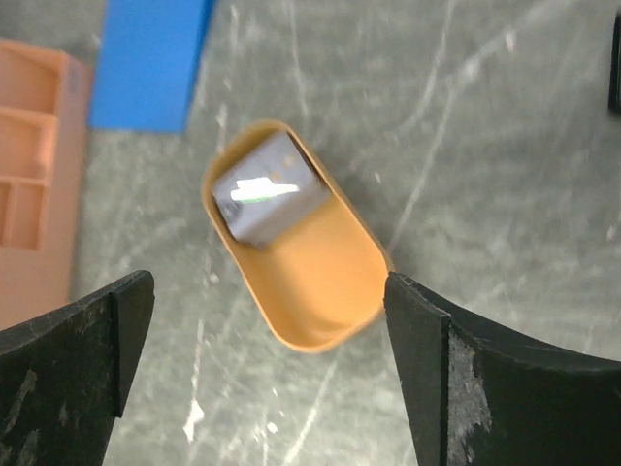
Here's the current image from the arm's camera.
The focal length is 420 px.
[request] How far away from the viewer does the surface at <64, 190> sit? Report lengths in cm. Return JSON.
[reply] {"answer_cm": 47.4}
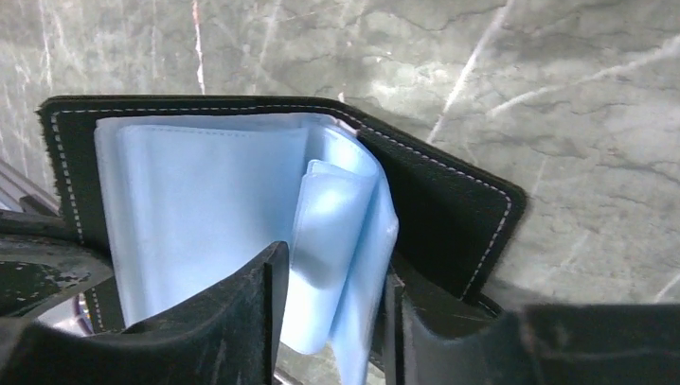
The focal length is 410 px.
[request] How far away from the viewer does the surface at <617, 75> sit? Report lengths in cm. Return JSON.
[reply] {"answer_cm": 9.7}
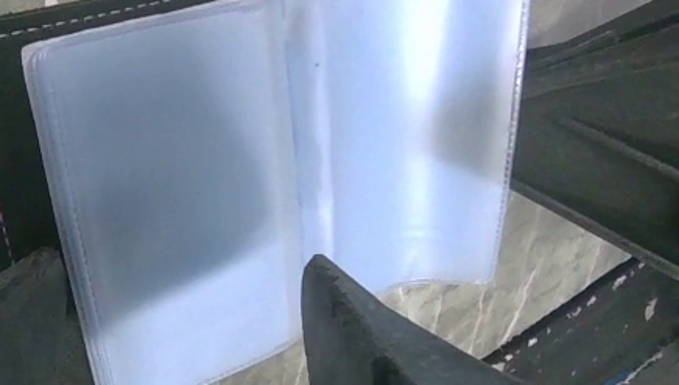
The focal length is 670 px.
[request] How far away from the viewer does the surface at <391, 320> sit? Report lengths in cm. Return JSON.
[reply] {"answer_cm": 10.6}
